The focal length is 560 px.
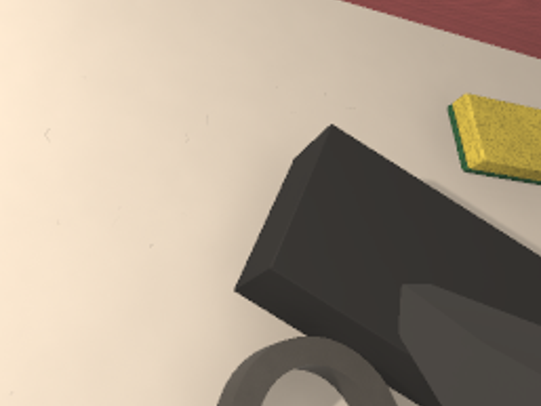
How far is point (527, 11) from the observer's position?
2.850 ft

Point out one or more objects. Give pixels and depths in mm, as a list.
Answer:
- sponge (510, 141): 475 mm
- box (384, 240): 344 mm

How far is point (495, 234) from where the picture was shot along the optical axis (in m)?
0.38

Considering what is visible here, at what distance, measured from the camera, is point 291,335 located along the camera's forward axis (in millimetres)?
357

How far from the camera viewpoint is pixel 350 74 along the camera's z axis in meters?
0.46

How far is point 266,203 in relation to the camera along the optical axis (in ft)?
1.26
